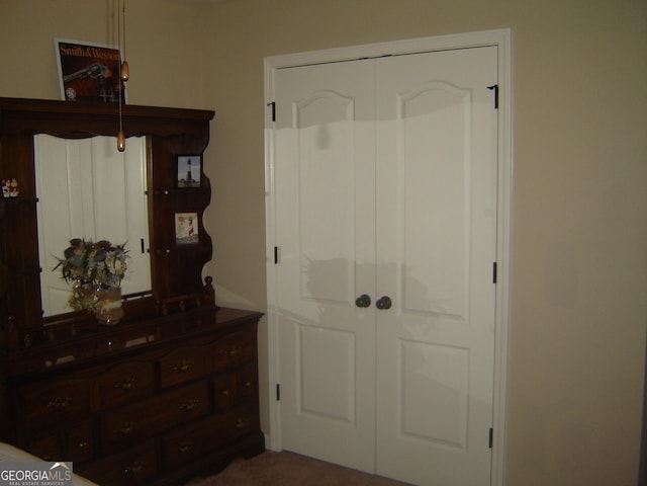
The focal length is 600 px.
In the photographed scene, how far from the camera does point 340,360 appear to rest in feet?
10.4

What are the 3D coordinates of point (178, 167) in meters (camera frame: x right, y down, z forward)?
(-0.77, -0.40, 3.23)

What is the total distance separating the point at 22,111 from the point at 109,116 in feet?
1.32

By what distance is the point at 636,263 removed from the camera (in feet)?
7.97

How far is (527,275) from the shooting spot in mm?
2646

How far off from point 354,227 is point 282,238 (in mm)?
438

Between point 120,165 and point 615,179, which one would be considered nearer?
point 615,179

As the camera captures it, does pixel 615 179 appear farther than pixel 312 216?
No

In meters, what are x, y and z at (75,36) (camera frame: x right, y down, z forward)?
(-1.18, -0.98, 2.87)

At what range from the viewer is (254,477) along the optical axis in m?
3.09

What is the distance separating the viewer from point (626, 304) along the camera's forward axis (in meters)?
2.46

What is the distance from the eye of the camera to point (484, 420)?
9.19ft

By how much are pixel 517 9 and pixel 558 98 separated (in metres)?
0.43

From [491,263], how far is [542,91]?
0.77 m

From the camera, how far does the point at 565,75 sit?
2.51m

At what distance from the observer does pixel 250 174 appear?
3326mm

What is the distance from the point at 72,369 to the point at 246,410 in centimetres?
108

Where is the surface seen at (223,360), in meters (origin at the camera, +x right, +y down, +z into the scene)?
(-0.51, 0.61, 3.12)

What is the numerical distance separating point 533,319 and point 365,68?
4.66ft

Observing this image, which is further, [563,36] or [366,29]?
[366,29]

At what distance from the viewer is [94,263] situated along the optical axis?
2.77 metres
